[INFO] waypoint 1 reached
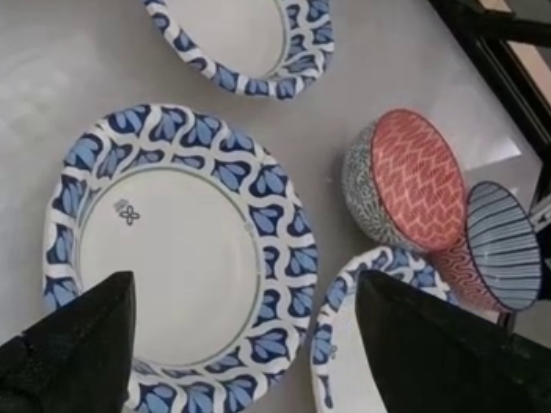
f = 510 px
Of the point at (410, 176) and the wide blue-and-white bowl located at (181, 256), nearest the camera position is the wide blue-and-white bowl located at (181, 256).
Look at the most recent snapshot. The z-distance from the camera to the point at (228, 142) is 13.3 in.
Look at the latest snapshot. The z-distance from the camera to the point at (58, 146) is 11.8 in.
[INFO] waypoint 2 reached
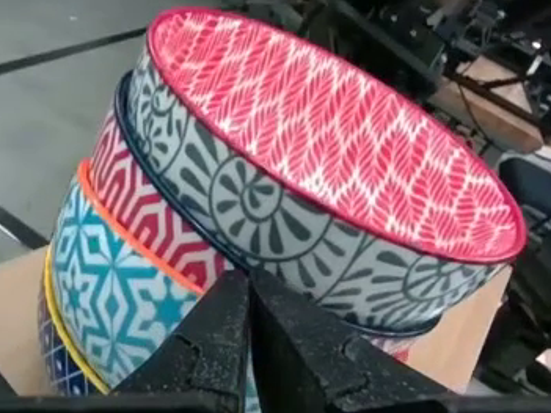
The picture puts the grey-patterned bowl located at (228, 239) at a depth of 4.4 in.
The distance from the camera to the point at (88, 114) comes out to 86.8 in.
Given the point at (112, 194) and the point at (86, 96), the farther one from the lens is the point at (86, 96).
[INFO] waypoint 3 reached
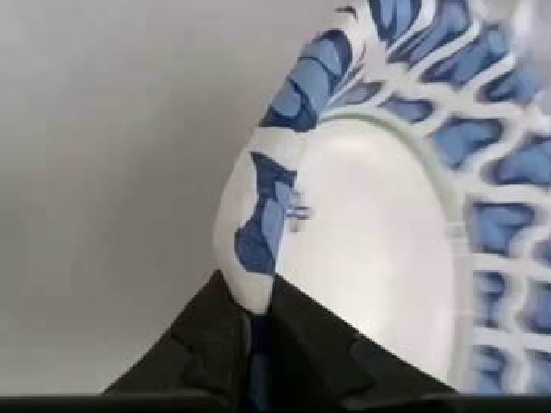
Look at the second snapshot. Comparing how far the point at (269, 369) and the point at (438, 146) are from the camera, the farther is the point at (438, 146).
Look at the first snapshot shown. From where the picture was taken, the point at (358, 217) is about 16.7 in away.
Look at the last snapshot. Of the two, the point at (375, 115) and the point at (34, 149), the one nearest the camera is the point at (34, 149).
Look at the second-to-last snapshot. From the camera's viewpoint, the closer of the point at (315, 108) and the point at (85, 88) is the point at (315, 108).
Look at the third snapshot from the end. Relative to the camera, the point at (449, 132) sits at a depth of 24.0 in.
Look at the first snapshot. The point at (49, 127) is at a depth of 11.8 in.
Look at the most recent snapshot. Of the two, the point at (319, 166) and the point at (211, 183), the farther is the point at (211, 183).
